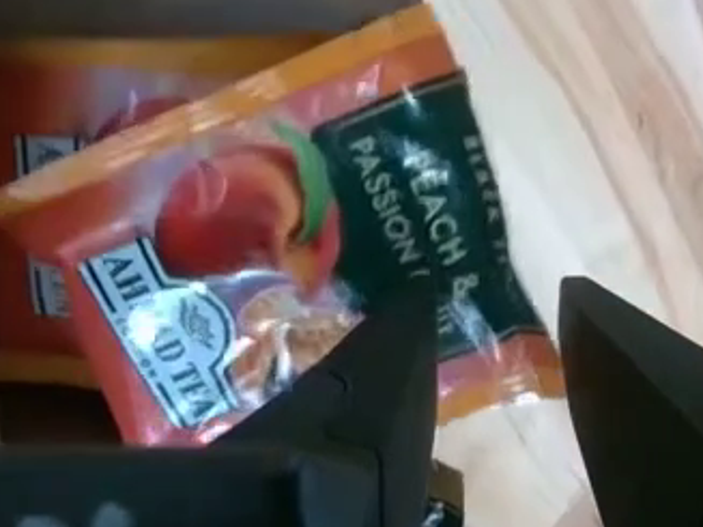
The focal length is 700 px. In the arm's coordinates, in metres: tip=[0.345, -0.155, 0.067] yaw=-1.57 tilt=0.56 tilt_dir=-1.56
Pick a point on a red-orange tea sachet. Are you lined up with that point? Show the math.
Red-orange tea sachet: pixel (248, 263)
Where the gripper would land: (485, 287)
Error right in the picture ≈ -0.033 m
Error up in the picture ≈ 0.007 m
Picture right, in the arm's axes = (cos(yaw), sin(yaw)) = (cos(-1.57), sin(-1.57)) = (0.001, -1.000)
Picture up, in the arm's axes = (-sin(yaw), cos(yaw)) = (1.000, 0.001)
Move = error right × picture right + error up × picture up = -0.033 × (0.001, -1.000) + 0.007 × (1.000, 0.001) = (0.007, 0.033) m
Target = tip + move = (0.345, -0.155) + (0.007, 0.033) = (0.352, -0.122) m
Distance to move = √(0.007² + 0.033²) = 0.034 m
Lined up (within 0.02 m)? 0.034 ≥ 0.02, so no
